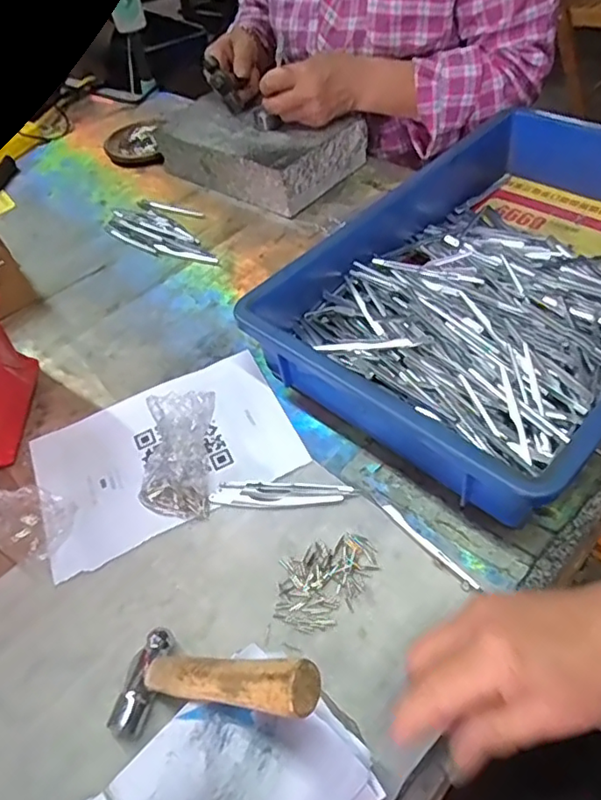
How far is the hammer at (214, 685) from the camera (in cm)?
32.1
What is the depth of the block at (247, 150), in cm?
77.4
